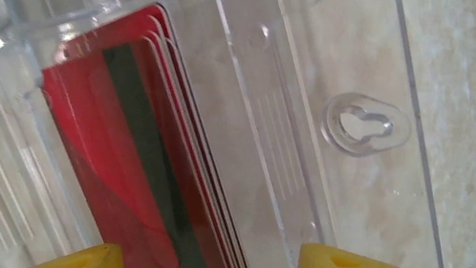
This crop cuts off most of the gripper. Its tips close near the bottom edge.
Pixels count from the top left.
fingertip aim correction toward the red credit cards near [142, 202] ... Left by 17 mm and up by 12 mm
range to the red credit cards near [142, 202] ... 95 mm
